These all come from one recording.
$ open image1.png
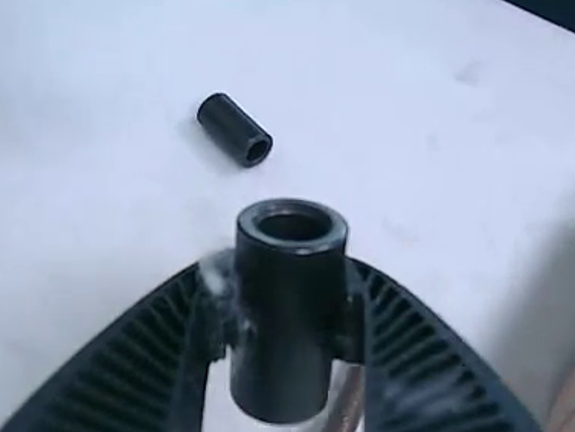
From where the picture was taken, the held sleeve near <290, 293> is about 117 mm away.
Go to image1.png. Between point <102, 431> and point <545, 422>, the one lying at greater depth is point <545, 422>.
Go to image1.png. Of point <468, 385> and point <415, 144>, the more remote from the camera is point <415, 144>.
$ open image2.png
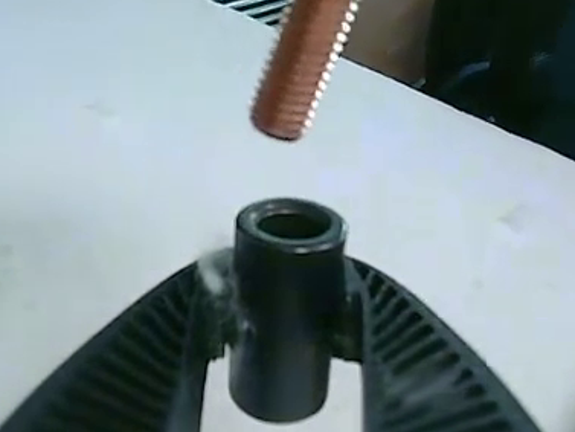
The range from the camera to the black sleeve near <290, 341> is 122 mm.
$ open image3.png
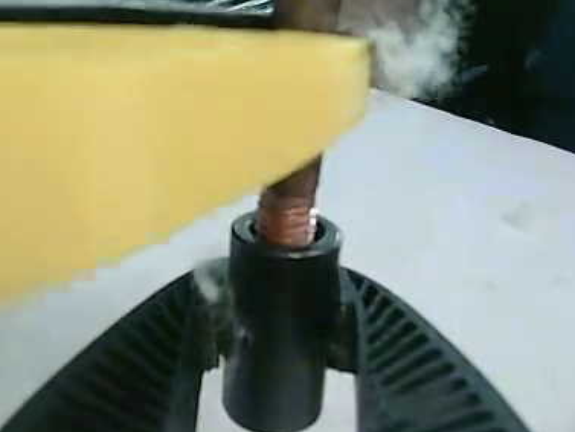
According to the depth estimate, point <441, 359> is 104 mm from the camera.
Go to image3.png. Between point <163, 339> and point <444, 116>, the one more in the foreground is point <163, 339>.
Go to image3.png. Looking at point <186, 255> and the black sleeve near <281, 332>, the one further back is point <186, 255>.
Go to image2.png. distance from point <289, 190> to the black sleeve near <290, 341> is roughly 241 mm
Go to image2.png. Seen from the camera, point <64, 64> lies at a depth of 443 mm.
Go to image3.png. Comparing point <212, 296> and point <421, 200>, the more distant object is point <421, 200>.
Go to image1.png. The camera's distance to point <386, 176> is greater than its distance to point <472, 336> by 50 mm.
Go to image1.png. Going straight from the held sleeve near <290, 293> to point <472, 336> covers 142 mm.
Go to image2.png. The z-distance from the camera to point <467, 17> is 1503 mm.
